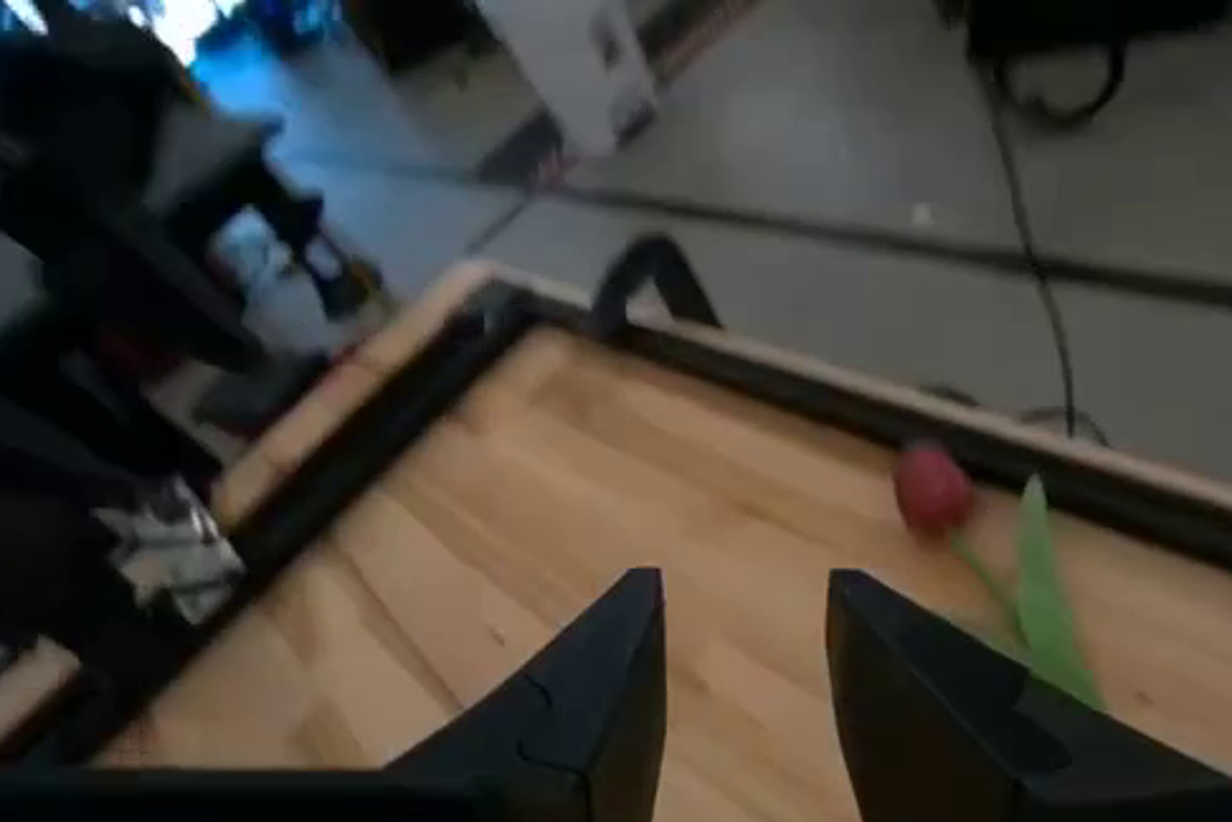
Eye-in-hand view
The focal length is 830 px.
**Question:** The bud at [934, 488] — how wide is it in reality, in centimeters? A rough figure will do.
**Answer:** 3

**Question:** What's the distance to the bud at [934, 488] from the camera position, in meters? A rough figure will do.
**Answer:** 0.38

